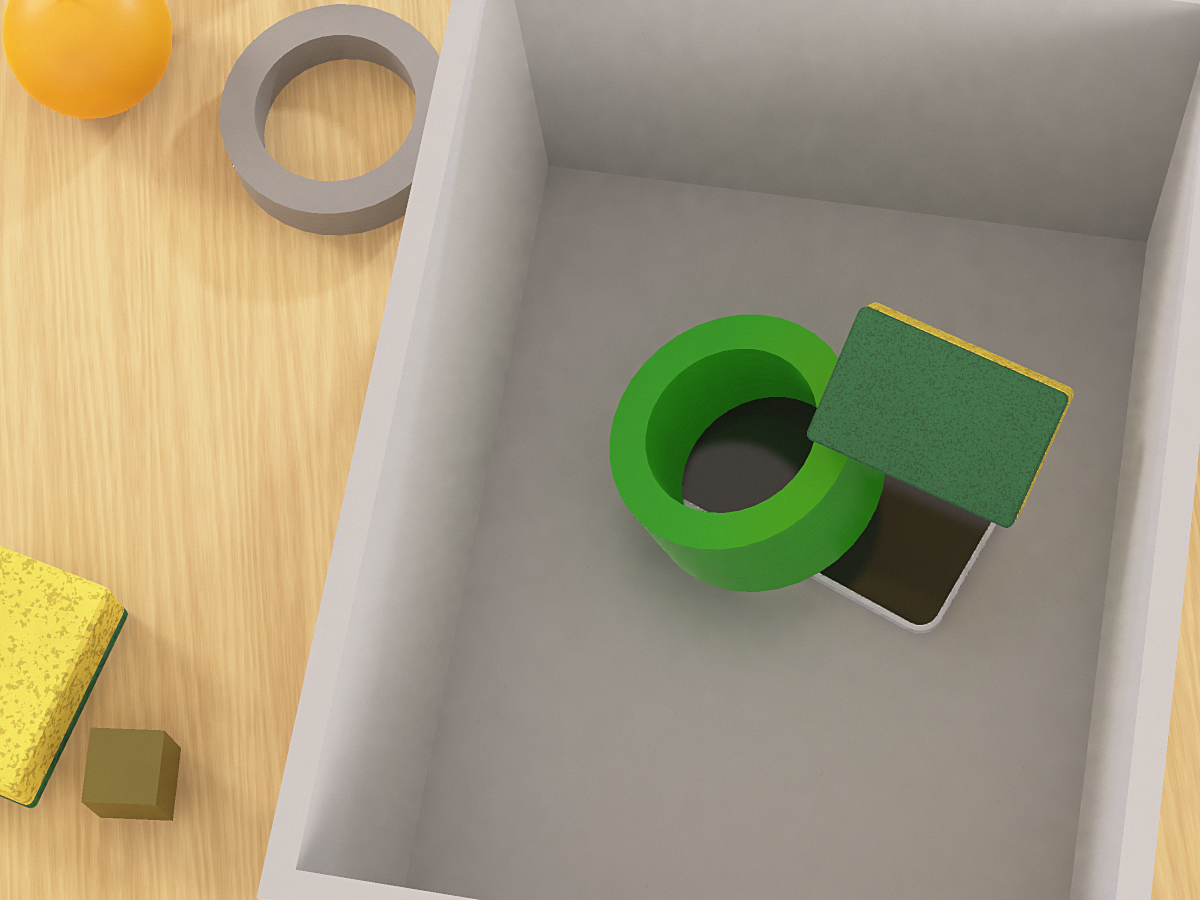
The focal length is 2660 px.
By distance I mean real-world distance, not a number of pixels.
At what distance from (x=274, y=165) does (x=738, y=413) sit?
24.5 cm

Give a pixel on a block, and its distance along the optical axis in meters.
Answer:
(131, 774), 1.129 meters

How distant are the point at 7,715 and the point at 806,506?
35.3 cm

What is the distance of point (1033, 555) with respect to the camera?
116.3cm

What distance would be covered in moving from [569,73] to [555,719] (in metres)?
0.280

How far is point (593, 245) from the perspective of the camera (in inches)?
48.36

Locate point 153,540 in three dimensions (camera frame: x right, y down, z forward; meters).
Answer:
(-0.201, 0.041, 1.198)

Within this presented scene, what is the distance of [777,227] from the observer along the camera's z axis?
4.018 ft

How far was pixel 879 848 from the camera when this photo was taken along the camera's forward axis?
112.4 cm

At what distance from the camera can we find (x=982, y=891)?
1115 mm

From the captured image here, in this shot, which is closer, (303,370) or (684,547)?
(684,547)

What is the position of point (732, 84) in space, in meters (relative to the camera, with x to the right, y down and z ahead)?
(0.056, -0.156, 1.135)

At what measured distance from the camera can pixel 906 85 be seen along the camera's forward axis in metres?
1.108

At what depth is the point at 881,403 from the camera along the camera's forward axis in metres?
1.061

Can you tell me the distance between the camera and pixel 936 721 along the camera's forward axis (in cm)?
114.1

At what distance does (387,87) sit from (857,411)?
1.076 ft
